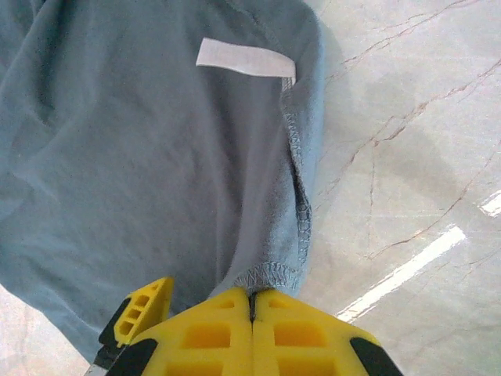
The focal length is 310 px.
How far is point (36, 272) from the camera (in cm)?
38.0
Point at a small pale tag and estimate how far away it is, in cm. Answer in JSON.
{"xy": [244, 59], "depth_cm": 21.6}
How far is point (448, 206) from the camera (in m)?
0.192
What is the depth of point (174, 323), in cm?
7.1
